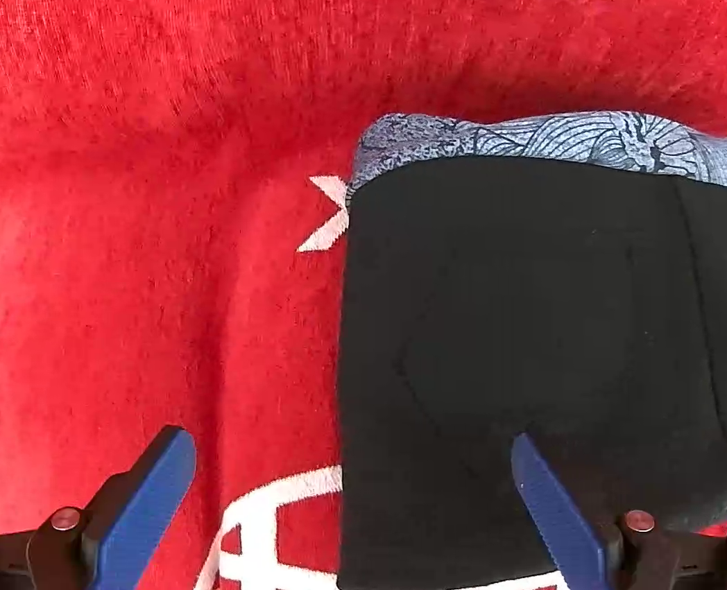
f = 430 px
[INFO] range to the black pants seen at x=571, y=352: 6 in
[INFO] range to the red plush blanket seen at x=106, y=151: 8 in
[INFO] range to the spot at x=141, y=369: 8 in
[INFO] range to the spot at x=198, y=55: 7 in
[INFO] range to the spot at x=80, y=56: 6 in
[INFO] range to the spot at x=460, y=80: 8 in
